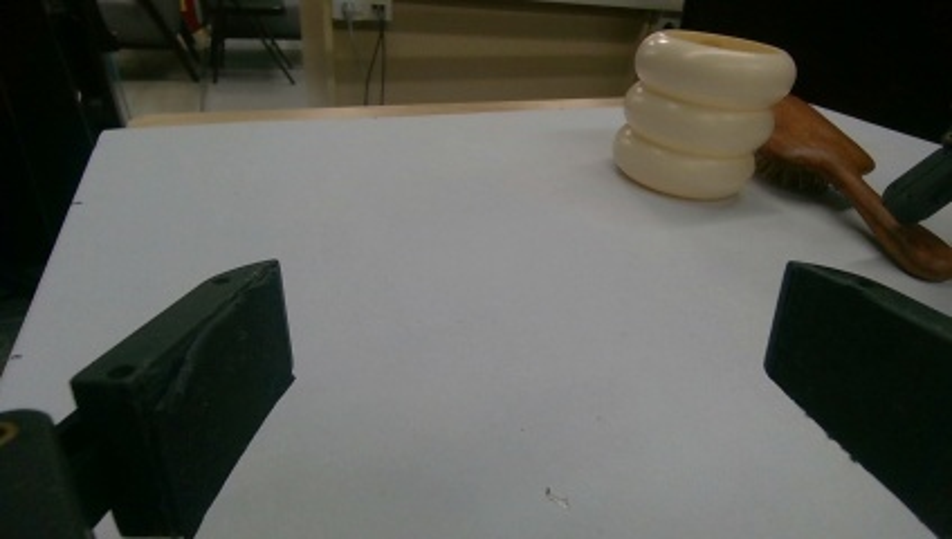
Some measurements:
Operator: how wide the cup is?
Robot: 10.1 cm
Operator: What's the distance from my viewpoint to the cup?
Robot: 31.7 cm
